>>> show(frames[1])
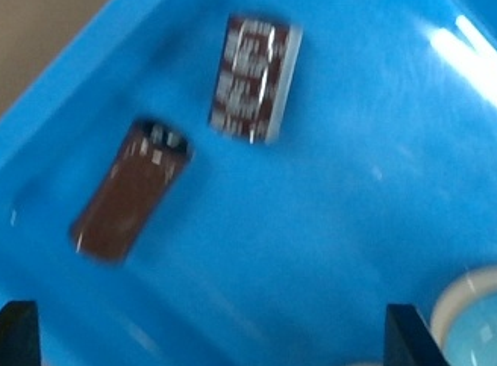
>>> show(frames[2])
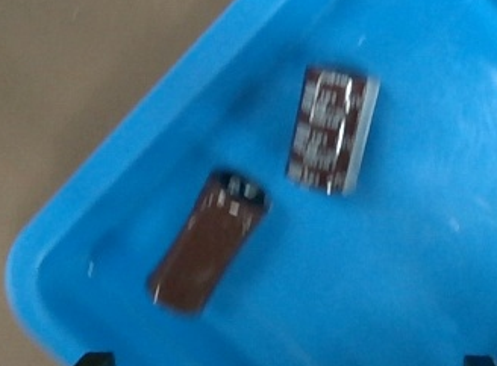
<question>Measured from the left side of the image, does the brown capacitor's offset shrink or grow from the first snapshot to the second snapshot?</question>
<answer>grow</answer>
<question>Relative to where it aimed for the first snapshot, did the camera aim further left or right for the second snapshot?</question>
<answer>left</answer>
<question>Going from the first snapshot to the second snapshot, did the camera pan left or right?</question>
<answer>left</answer>
